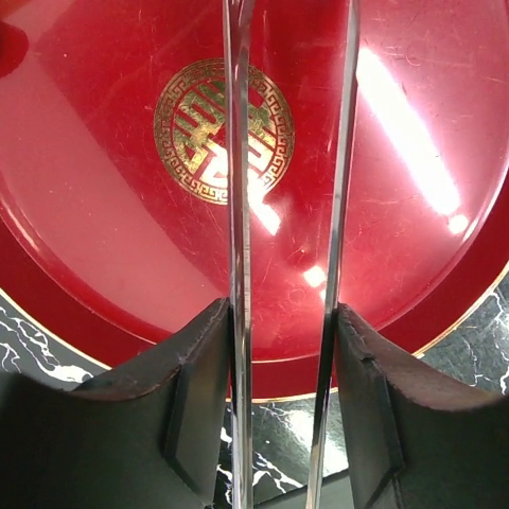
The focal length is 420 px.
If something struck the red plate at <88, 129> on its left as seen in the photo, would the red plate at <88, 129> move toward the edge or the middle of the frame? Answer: the middle
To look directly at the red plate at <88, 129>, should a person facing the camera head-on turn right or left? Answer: right
